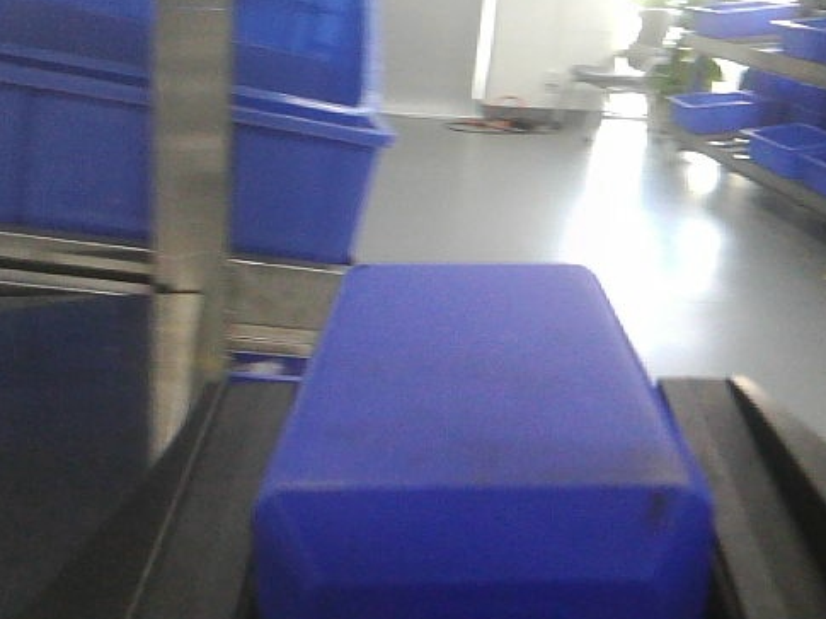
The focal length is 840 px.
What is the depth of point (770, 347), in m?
2.422
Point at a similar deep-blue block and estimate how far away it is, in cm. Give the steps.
Location: (477, 459)
Opposite edges: (273, 454), (688, 454)
Size in the image = 688 - 273 = 415 px
Actual size ≈ 3.9 cm
Depth = focal length × actual size / size in the image = 840 × 3.9 / 415 = 7.9 cm
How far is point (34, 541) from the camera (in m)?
0.457
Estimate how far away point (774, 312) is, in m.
2.670
